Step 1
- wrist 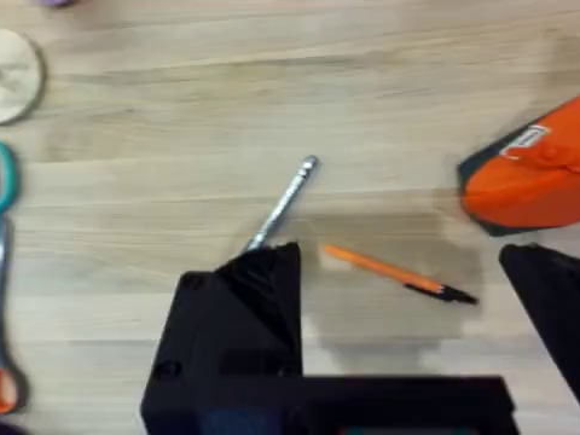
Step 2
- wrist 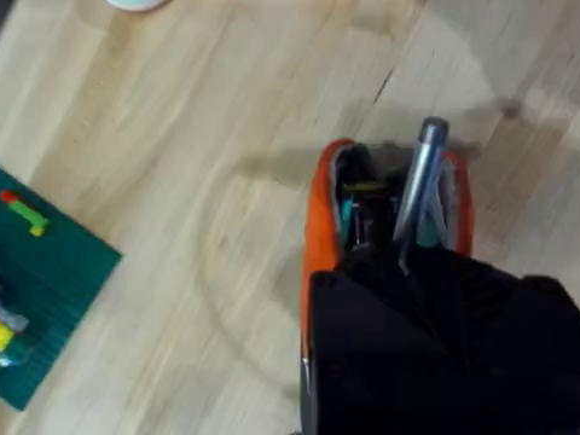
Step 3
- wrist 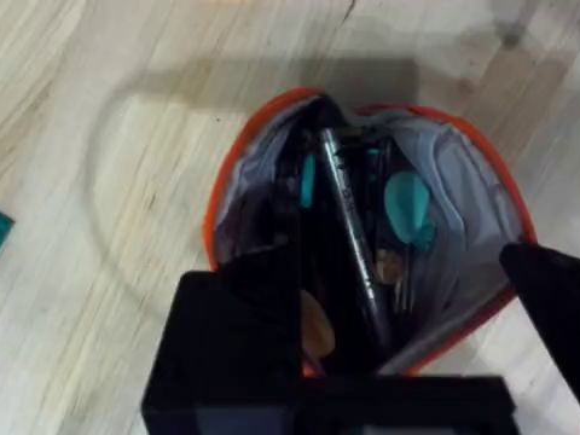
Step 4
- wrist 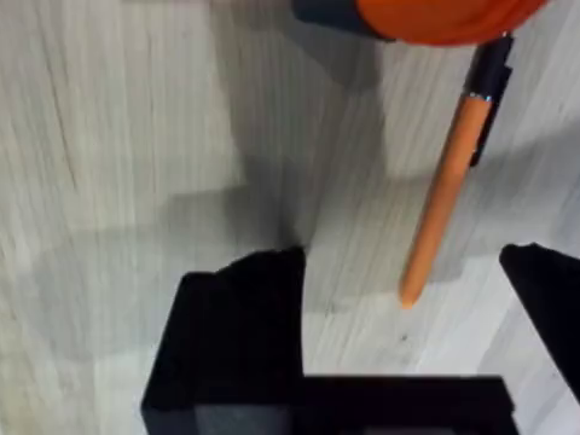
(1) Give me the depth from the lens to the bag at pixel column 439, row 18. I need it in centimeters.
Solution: About 11.2 cm from the camera.
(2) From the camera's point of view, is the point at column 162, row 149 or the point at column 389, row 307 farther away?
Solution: It's the point at column 389, row 307.
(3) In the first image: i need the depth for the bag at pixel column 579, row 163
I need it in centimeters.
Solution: The camera is 30.8 cm from the bag at pixel column 579, row 163.
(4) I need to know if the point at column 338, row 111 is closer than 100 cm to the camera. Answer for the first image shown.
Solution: yep
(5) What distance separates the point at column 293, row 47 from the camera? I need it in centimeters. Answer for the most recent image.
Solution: About 15.9 cm from the camera.
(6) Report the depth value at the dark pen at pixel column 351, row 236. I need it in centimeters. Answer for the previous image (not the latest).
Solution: Maybe 24.0 cm.
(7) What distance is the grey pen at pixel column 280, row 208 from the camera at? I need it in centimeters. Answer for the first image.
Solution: It's roughly 42.7 cm from the lens.
